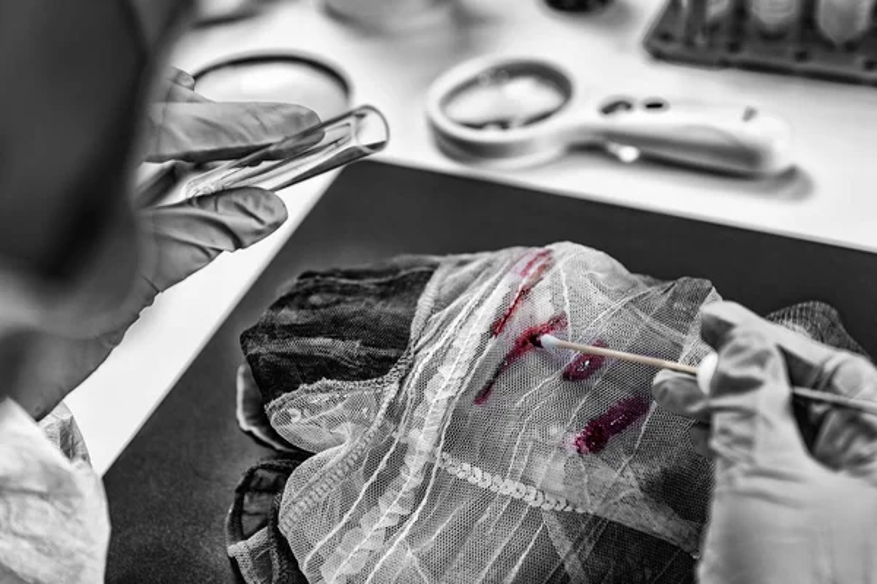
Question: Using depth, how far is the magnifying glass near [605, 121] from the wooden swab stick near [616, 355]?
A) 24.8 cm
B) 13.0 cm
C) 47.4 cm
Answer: A

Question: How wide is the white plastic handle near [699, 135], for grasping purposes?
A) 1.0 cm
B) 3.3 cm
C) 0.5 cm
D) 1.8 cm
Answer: B

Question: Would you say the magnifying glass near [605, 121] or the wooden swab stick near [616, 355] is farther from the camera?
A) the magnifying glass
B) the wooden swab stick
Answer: A

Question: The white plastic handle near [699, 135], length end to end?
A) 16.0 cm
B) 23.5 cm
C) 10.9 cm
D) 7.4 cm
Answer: C

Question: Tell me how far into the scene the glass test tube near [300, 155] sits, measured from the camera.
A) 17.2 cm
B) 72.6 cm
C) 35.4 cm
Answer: B

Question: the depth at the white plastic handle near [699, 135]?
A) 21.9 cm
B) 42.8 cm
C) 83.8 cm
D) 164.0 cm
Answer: C

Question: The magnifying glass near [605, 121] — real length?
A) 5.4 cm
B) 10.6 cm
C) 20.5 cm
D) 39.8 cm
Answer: C

